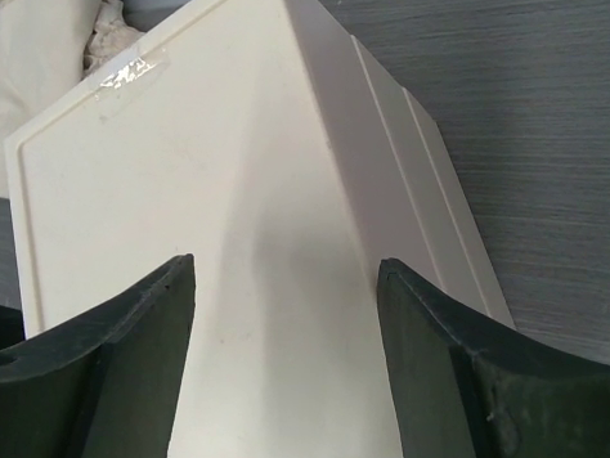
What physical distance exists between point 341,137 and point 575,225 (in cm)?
23.9

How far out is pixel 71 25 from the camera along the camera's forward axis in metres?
0.53

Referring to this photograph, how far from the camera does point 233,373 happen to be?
0.574 feet

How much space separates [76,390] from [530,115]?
362mm

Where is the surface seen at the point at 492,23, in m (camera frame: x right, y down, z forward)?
(0.141, -0.155, 0.376)

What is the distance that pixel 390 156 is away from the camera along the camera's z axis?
21.9 centimetres

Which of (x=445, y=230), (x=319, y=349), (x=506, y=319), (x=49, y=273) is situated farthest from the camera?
(x=506, y=319)

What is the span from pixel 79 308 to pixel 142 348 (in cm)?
13.8

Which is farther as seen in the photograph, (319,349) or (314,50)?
(314,50)

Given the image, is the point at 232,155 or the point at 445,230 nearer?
the point at 232,155

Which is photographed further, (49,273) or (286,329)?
(49,273)

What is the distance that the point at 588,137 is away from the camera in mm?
340

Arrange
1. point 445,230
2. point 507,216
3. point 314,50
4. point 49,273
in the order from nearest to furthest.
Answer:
point 314,50 → point 49,273 → point 445,230 → point 507,216

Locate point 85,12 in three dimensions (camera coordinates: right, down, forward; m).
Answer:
(-0.239, -0.236, 0.531)

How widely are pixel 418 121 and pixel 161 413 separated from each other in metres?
0.26

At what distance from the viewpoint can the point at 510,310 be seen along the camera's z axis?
1.166ft

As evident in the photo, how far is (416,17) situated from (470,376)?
39.1cm

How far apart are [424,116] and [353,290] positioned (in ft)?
0.73

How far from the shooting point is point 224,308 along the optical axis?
17.9 centimetres

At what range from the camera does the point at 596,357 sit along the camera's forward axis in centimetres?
32.9

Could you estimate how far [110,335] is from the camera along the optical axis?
8.6 cm

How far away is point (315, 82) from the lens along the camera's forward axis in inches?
6.68

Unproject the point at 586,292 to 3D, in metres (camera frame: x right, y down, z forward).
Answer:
(0.183, 0.041, 0.334)
